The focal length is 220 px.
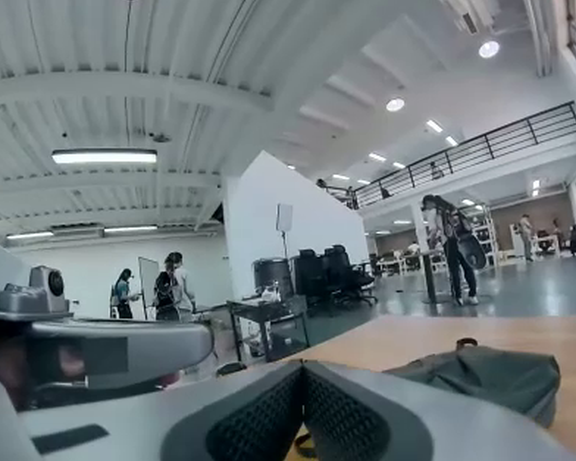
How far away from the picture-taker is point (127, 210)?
428.2 centimetres

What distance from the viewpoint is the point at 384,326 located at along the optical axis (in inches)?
38.49

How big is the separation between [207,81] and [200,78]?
0.072 meters

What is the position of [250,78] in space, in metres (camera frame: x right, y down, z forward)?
(-0.366, -1.439, 1.911)

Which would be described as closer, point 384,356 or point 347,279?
point 384,356

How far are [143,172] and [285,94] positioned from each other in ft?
8.240

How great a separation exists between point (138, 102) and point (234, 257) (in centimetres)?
237.0

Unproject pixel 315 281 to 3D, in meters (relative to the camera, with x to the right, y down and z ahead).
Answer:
(0.467, 0.873, 3.730)

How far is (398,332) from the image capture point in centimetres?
85.4

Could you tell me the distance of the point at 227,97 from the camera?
1931 mm

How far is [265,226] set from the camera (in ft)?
12.774

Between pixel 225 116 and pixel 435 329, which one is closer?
pixel 435 329

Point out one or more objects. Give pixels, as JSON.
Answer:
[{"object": "backpack", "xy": [476, 380]}]

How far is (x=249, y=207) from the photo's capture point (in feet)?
12.290

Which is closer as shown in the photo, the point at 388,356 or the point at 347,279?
the point at 388,356

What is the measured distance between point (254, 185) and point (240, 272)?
155.4cm

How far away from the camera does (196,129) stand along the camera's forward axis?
250.2 cm

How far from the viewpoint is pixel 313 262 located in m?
3.905
